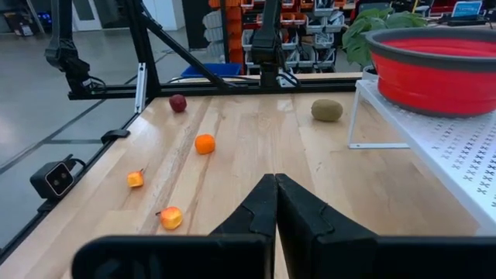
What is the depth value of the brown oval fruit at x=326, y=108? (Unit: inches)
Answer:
~22.9 in
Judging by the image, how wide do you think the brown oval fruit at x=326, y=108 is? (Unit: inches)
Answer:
~2.7 in
